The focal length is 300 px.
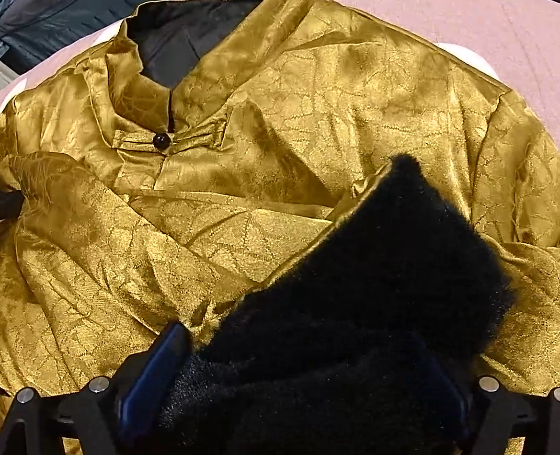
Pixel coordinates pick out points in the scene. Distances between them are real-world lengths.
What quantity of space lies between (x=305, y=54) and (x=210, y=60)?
0.046 metres

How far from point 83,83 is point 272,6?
14.7cm

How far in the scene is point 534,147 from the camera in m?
0.096

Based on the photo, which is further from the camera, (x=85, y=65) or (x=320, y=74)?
(x=85, y=65)

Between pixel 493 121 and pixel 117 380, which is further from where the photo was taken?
pixel 493 121

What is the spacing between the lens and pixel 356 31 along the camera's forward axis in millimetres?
119

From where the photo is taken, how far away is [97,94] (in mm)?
156

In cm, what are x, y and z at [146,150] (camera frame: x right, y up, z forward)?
(-7.2, 4.3, 14.5)

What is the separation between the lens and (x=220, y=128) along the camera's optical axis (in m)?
0.127

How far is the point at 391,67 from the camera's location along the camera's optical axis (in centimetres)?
11.2

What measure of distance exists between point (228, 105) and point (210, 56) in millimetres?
30

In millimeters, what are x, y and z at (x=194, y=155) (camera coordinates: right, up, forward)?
(-40, 34, 131)

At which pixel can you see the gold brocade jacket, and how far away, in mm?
[274,90], 119 mm

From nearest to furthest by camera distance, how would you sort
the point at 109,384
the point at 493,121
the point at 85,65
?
the point at 109,384
the point at 493,121
the point at 85,65

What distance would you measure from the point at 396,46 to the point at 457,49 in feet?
0.226

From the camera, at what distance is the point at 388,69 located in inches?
4.42

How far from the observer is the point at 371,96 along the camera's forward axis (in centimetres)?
11.2

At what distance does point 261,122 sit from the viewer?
119 millimetres
